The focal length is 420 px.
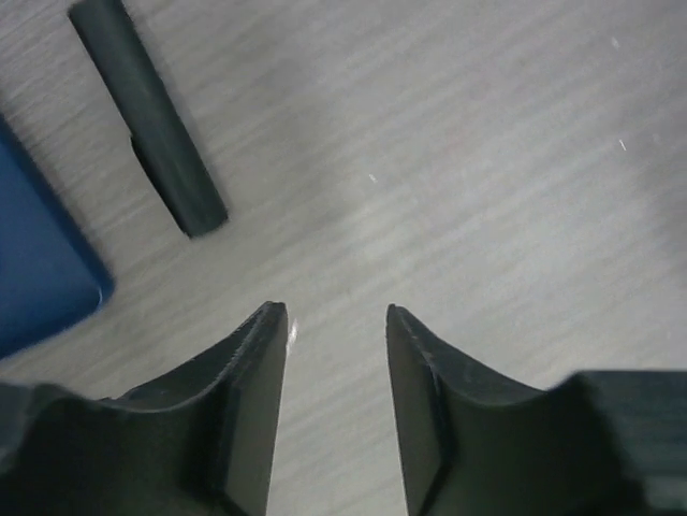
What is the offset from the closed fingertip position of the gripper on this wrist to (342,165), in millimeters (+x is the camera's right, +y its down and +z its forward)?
(2, -72, 91)

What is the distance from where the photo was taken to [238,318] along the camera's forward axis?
264 mm

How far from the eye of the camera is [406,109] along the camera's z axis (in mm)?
234

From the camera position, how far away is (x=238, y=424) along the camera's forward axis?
76mm

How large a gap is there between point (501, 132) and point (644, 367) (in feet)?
0.68

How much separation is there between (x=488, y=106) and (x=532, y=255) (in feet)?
0.32

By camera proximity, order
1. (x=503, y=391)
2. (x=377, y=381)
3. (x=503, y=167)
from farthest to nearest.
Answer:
(x=377, y=381) > (x=503, y=167) > (x=503, y=391)

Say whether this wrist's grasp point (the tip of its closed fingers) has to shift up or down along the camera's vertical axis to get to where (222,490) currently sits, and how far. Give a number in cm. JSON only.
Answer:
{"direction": "down", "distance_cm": 2.0}

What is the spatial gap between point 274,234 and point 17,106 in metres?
0.15

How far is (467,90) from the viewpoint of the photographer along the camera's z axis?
23.4 cm

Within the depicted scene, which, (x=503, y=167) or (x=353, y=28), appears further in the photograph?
(x=503, y=167)

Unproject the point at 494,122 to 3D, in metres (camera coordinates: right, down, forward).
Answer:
(0.086, -0.079, 0.241)

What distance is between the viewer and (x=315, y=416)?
0.29m

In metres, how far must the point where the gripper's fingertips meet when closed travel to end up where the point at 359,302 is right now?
0.12

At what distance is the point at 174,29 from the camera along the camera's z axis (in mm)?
213

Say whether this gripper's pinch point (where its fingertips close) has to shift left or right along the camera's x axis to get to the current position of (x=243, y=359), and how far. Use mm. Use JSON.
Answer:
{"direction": "left", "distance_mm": 19}

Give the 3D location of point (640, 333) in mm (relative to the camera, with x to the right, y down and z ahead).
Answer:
(208, 52, 293)

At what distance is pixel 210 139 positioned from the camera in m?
0.23

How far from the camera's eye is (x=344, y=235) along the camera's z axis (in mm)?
254

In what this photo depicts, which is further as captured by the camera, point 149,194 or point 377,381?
point 377,381

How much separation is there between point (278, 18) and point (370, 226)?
121 millimetres

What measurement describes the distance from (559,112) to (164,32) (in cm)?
22.1

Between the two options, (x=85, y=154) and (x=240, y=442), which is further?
(x=85, y=154)

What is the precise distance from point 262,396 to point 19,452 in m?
0.07

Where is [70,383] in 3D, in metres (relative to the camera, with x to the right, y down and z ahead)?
(-0.176, 0.079, 0.268)

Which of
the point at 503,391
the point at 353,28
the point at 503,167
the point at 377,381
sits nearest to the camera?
the point at 503,391

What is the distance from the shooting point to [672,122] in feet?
0.82
